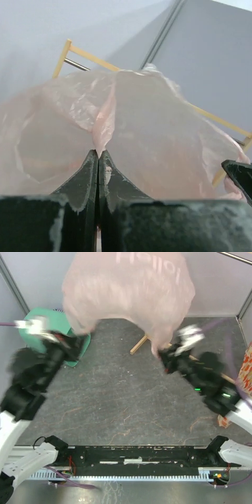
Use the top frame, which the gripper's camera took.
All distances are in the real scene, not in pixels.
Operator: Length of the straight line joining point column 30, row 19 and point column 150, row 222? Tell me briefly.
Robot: Straight line: 0.690 meters.
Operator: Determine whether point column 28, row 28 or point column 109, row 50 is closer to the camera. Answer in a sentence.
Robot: Point column 28, row 28 is closer.
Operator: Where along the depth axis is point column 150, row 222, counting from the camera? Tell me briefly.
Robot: About 0.032 meters from the camera.
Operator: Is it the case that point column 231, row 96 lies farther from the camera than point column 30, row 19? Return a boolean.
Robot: True
